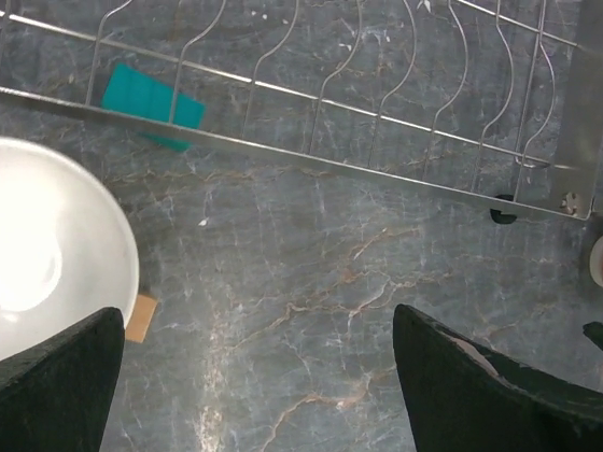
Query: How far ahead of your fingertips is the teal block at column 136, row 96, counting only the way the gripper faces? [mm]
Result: 140 mm
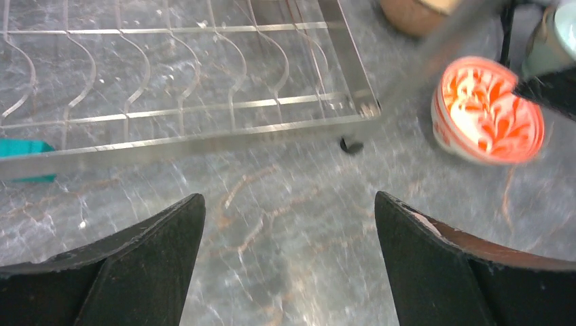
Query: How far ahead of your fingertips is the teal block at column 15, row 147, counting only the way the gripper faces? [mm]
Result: 66 mm
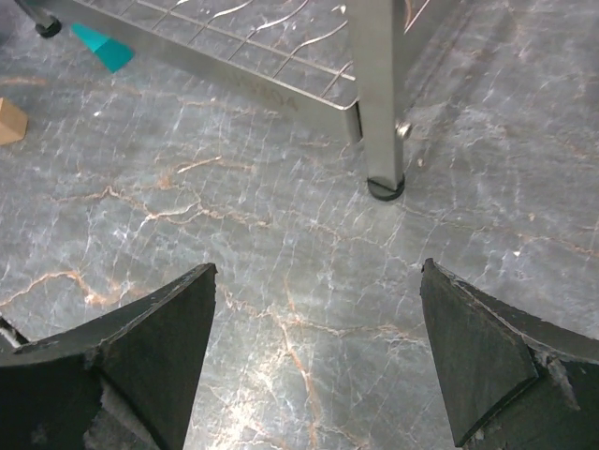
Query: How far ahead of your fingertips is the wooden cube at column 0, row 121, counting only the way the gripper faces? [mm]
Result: 188 mm
